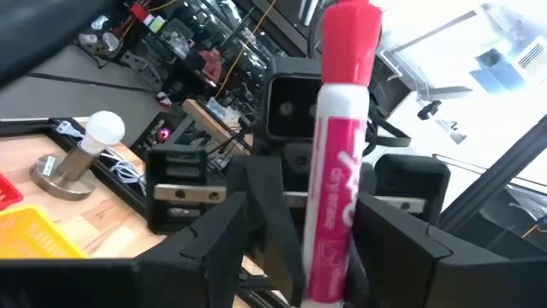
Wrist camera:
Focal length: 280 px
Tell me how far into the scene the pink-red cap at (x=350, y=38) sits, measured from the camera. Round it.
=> 0.08 m.
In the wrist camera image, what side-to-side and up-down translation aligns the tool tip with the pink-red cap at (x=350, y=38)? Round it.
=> Right 0.01 m and up 0.06 m.
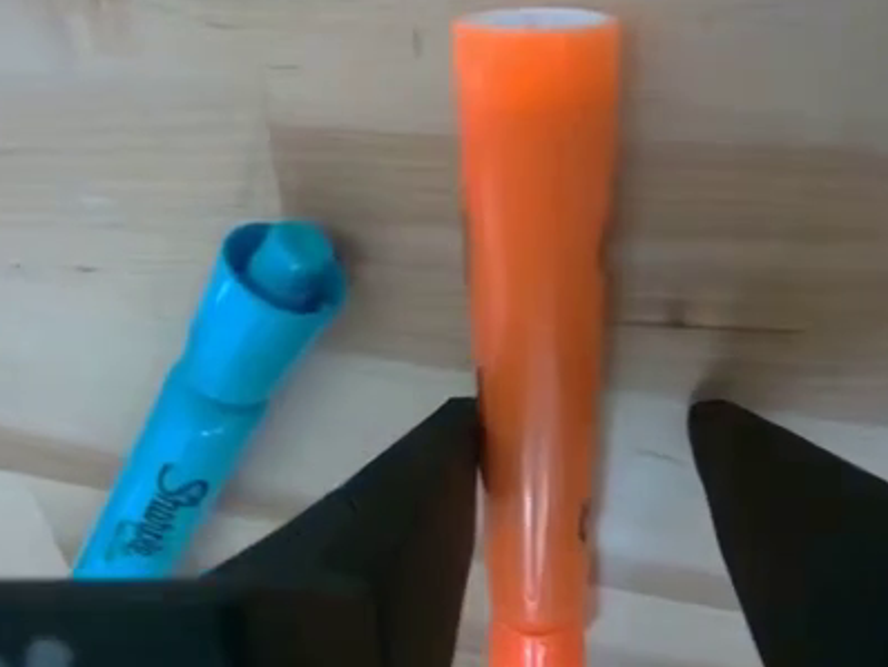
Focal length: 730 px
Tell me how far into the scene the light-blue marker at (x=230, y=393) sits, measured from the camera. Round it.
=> 0.09 m.
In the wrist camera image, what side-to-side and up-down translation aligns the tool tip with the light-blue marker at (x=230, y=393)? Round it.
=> Left 0.05 m and up 0.01 m.
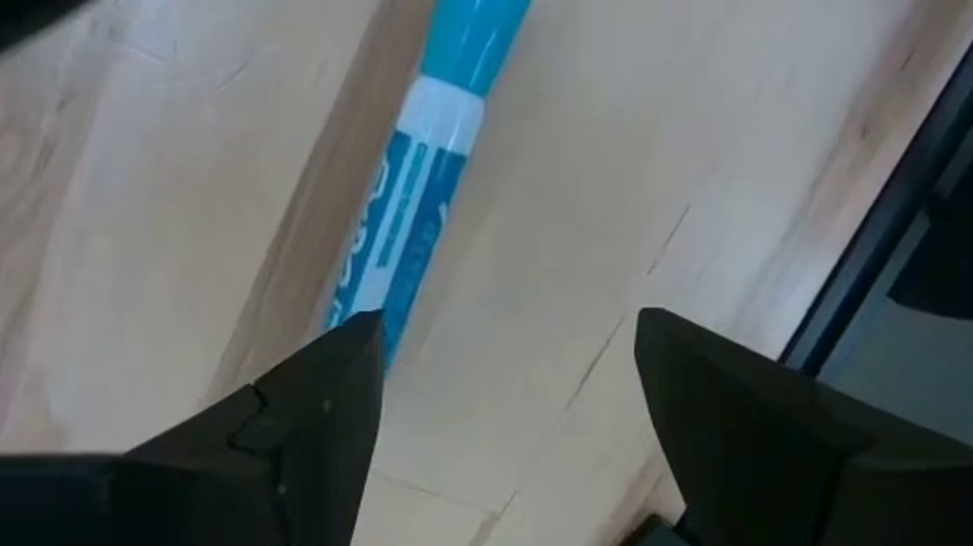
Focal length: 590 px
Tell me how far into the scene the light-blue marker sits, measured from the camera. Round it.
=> 0.13 m.
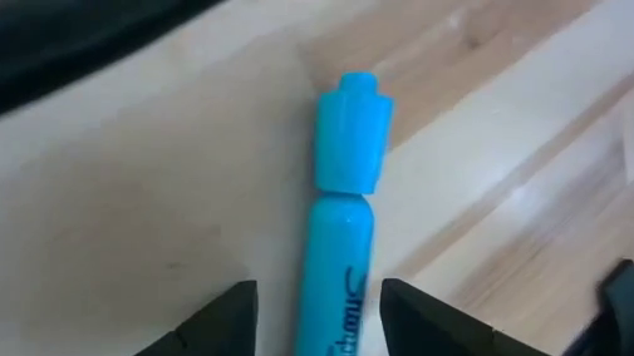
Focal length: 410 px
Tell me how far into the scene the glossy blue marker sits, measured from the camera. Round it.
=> 0.09 m.
